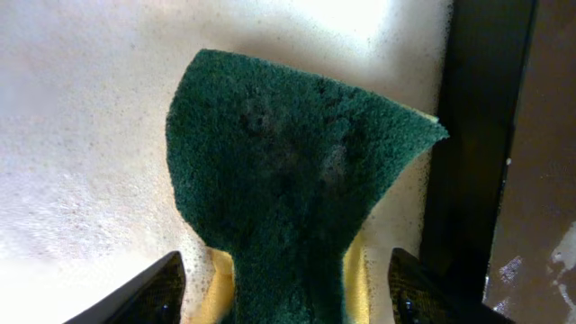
Distance from the fingertips to the green sponge seen at (288, 171): 3.6 centimeters.
